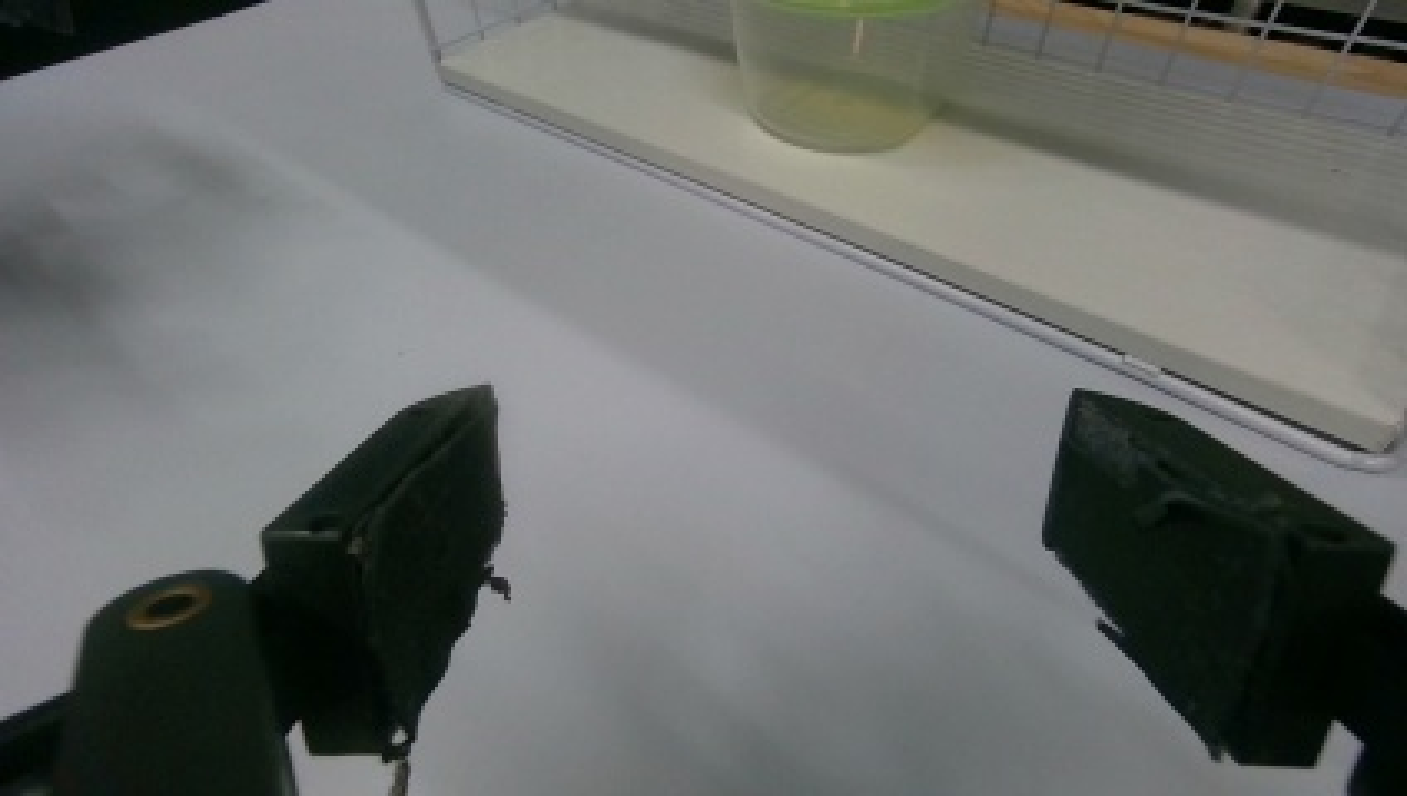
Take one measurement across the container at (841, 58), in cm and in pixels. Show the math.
True size ≈ 7.1 cm
Edges: (744, 76), (940, 76)
Size in pixels = 940 - 744 = 196 px
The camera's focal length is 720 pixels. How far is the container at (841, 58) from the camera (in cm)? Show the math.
Distance = focal length · true size / size in pixels = 720 · 7.1 / 196 = 26.1 cm
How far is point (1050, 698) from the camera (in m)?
0.15
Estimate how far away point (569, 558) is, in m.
0.18
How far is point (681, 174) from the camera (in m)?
0.28
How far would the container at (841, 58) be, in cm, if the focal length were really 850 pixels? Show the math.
Distance = focal length · true size / size in pixels = 850 · 7.1 / 196 = 30.8 cm
